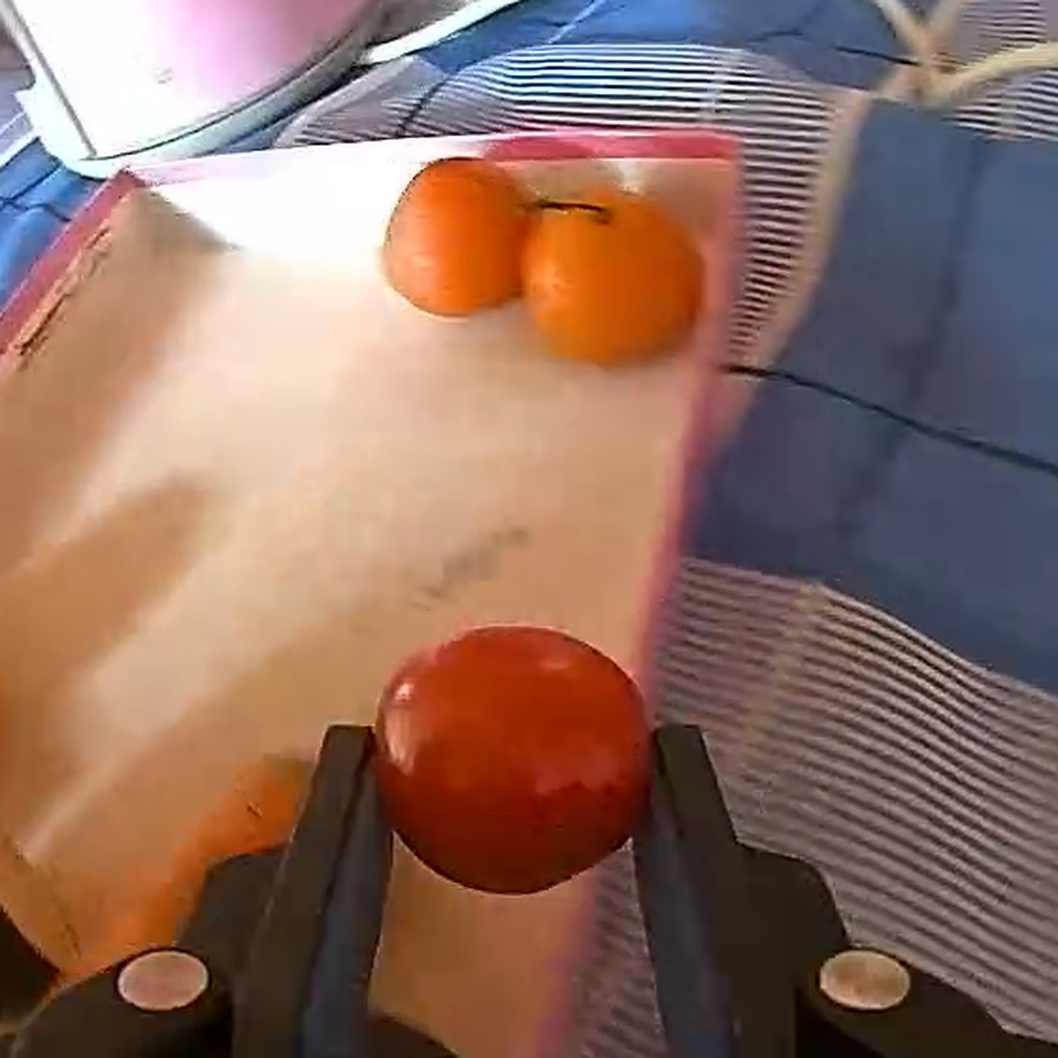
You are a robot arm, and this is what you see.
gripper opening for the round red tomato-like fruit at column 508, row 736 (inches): 1.0
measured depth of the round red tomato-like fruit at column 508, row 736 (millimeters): 109
